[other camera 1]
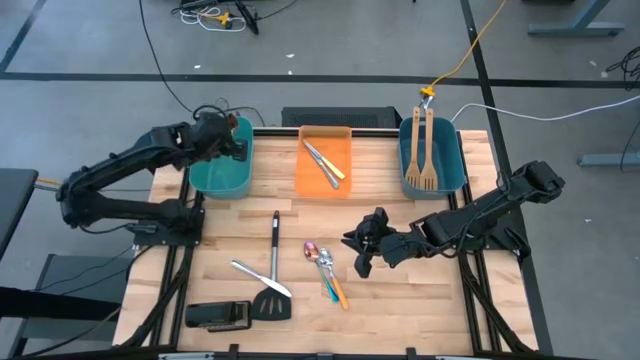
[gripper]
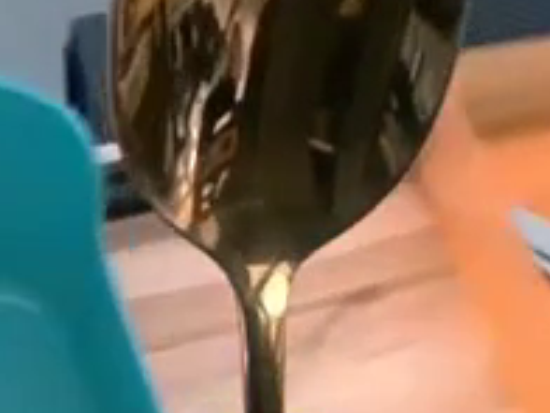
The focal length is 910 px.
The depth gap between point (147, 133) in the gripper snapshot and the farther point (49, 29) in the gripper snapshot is 145 centimeters.
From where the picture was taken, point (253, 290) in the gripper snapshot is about 11 centimeters away.
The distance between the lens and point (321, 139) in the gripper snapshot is 11 centimeters.
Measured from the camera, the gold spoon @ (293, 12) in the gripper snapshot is 10 centimeters away.
